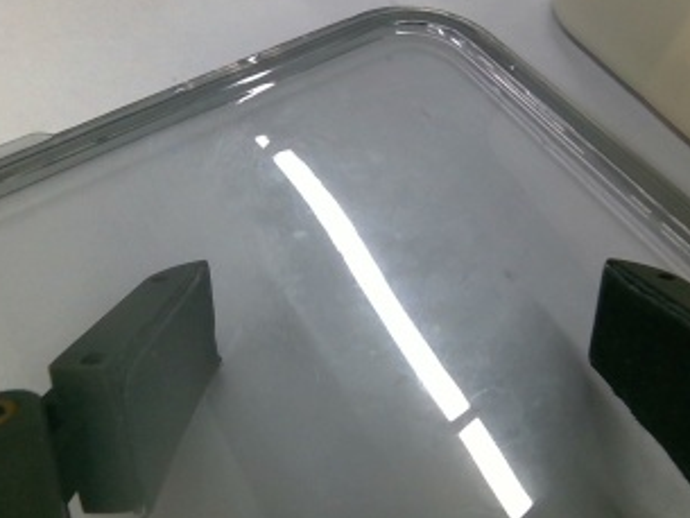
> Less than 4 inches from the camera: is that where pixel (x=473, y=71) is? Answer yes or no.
no
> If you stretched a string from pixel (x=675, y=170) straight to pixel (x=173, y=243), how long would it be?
roughly 5.2 inches
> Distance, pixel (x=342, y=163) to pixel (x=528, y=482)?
roughly 3.4 inches
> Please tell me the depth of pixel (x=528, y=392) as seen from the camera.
roughly 3.9 inches
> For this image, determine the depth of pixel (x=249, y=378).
roughly 4.0 inches
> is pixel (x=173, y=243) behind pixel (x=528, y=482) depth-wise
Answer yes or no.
yes
